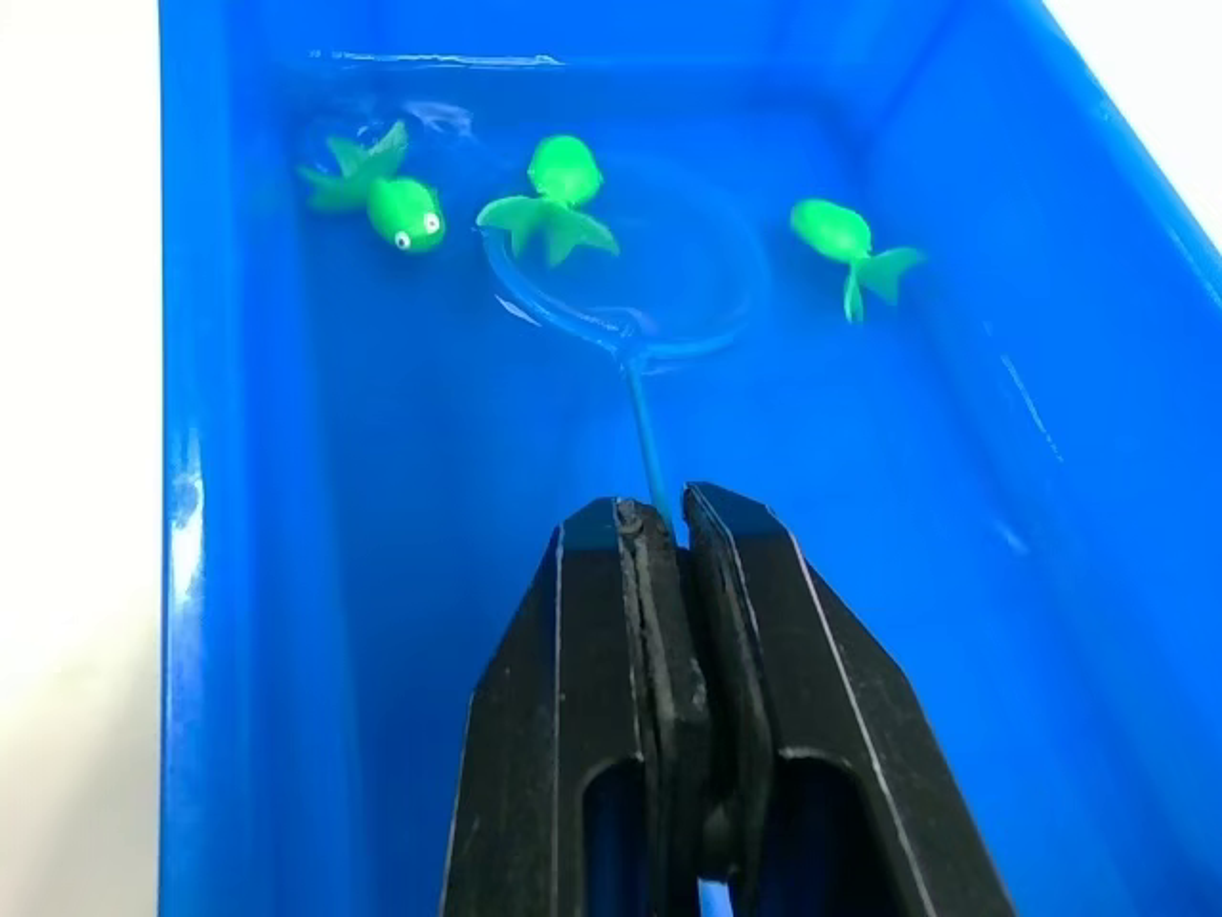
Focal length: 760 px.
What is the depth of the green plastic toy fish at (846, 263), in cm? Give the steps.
Physical span: about 3.2 cm
Edges: (796, 232), (897, 294)
Span in the image = sqrt((897 - 796)^2 + (294 - 232)^2) = 119 px
Depth = focal length * physical span / span in the image = 760 * 3.2 / 119 = 20.4 cm
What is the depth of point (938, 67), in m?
0.196
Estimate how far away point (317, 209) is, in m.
0.179
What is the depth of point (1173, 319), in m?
0.154
